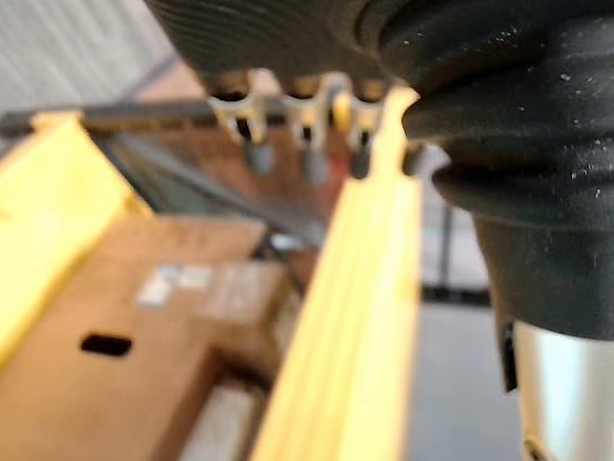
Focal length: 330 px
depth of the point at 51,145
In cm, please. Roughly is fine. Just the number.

50

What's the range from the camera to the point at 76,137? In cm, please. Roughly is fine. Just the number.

53

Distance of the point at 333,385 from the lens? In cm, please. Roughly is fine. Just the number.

18

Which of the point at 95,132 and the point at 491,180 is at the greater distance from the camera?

point at 95,132

